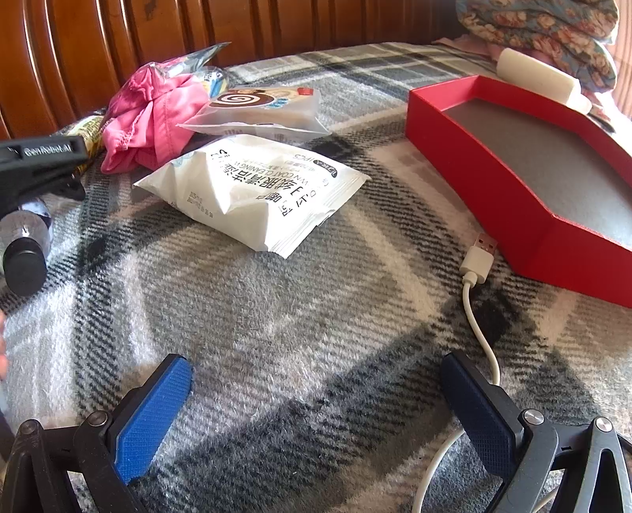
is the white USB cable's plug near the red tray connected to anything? no, unplugged
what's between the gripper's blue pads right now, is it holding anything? nothing, it's empty
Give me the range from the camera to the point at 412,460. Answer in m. 0.068 m.
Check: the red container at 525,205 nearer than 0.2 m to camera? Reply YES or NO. YES.
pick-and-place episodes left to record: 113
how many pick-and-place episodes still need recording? 113 episodes
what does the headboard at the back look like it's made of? brown wood
